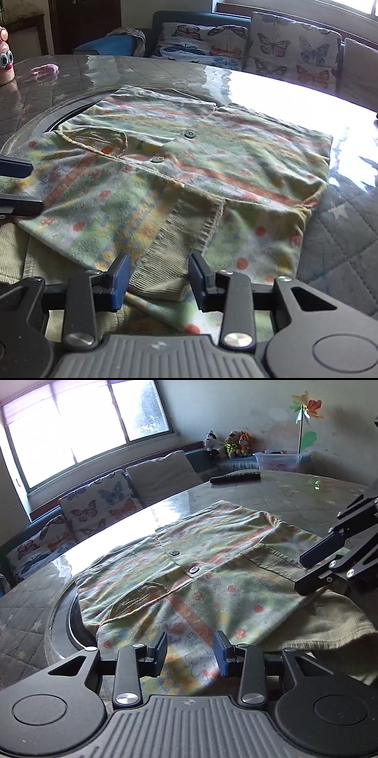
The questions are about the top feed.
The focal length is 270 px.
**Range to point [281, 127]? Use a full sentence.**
The depth at point [281, 127] is 33.5 centimetres.

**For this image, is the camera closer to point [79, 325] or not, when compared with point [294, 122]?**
Yes

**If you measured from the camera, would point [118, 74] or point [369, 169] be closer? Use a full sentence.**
The nearer to the camera, of point [118, 74] and point [369, 169], is point [369, 169].

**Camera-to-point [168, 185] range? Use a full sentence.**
From the look of it, point [168, 185] is 21.5 centimetres from the camera.

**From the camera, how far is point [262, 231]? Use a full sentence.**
Point [262, 231] has a depth from the camera of 19.3 centimetres.

